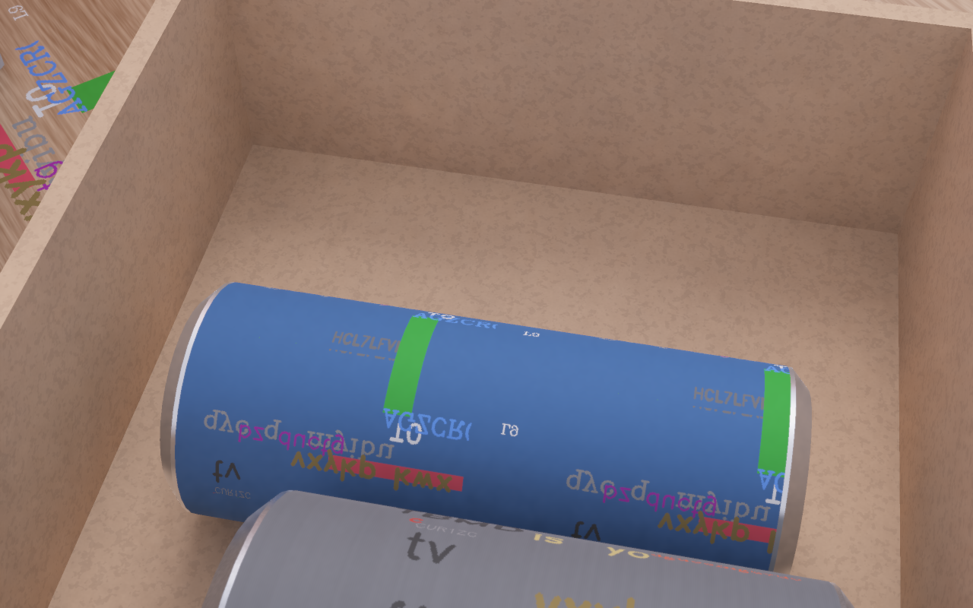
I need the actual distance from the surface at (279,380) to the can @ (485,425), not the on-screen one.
approx. 4.4 centimetres
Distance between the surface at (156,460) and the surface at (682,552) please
approx. 13.3 centimetres
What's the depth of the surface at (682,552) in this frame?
approx. 26.4 centimetres
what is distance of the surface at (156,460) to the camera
approx. 32.0 centimetres
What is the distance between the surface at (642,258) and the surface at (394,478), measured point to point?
approx. 12.2 centimetres
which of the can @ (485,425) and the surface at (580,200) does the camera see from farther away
the surface at (580,200)
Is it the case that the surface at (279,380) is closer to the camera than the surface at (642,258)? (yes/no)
yes
